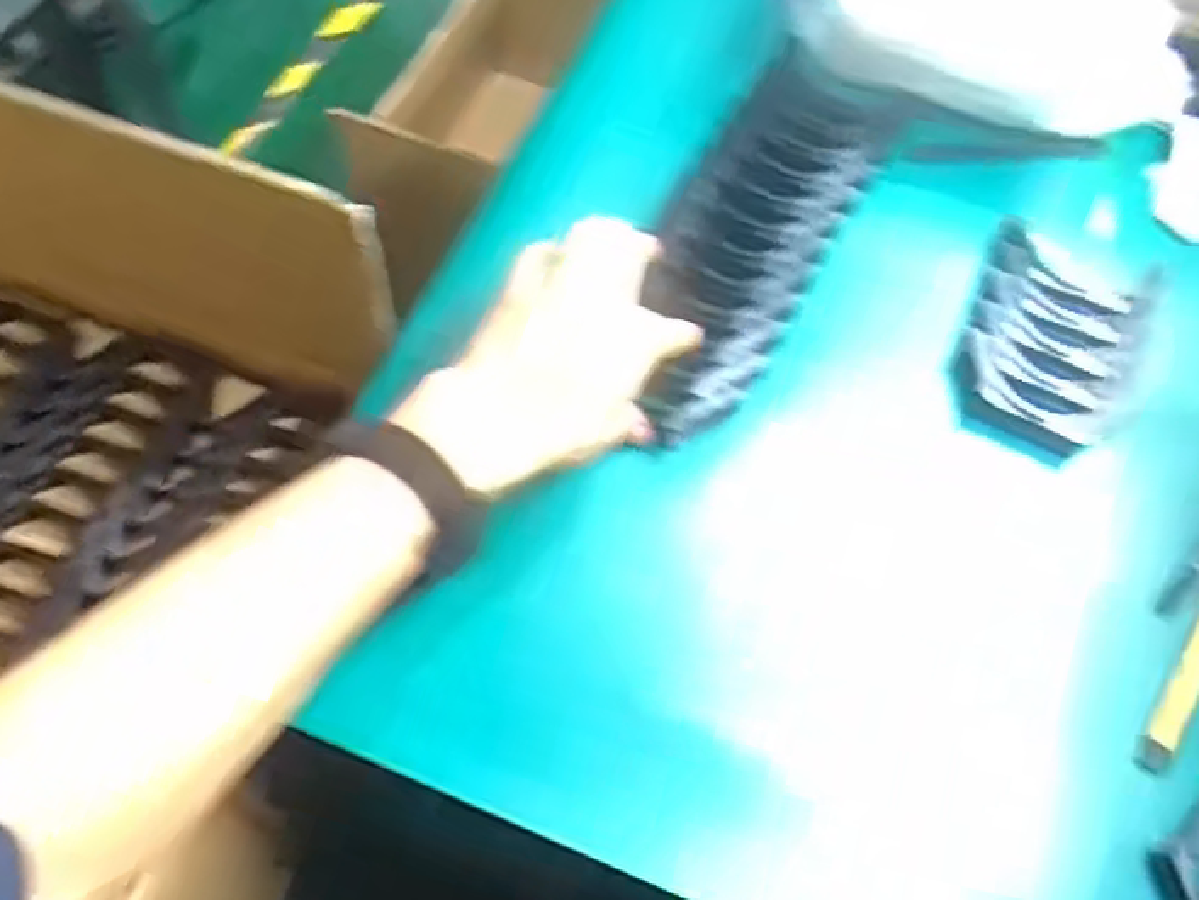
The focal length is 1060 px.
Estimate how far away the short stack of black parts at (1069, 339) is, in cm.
58.4
